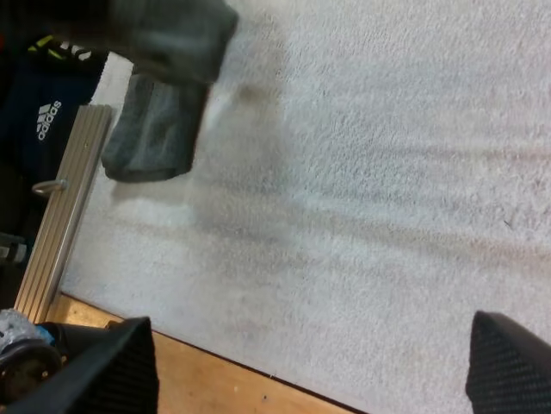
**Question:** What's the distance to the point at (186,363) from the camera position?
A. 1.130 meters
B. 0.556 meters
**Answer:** B

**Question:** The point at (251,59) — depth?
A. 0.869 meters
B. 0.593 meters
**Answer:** B

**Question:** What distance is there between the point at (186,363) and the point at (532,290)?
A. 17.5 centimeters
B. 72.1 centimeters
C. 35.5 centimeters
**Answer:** C

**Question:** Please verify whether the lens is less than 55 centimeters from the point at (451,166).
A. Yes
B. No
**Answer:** A

